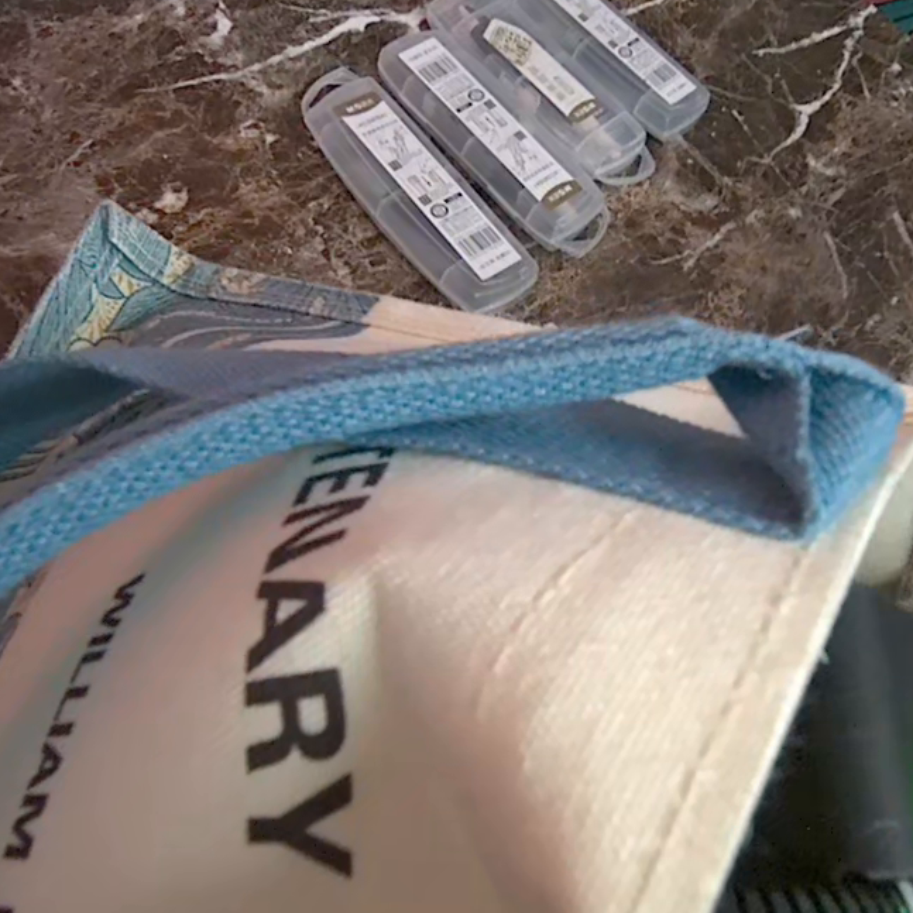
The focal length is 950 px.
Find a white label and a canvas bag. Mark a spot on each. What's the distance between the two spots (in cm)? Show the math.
White label: pixel (376, 123), depth ≈ 44.2 cm
Canvas bag: pixel (555, 617), depth ≈ 10.4 cm
Offset in the image plane ≈ 20.1 cm
Depth offset = 44.2 - 10.4 = 33.8 cm
Straight-line distance = √(offset in the image plane² + depth offset²) = √(20.1² + 33.8²) = 39.3 cm
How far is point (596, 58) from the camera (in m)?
0.510
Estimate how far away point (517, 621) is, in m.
0.105
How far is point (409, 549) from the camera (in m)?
0.113
